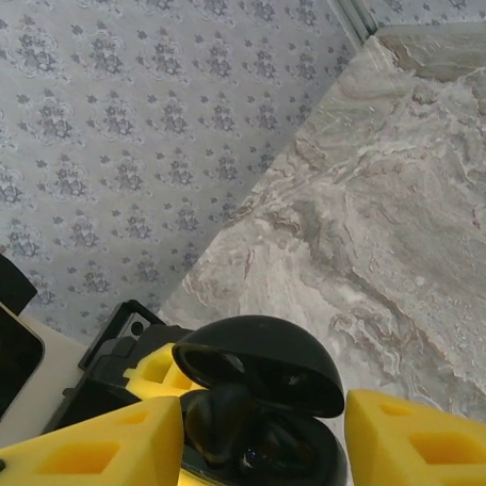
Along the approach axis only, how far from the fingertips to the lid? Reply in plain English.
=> 0.8 cm along the approach axis.
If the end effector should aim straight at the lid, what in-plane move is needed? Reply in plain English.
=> Adjust 0.0 cm to the right and 1.0 cm up.
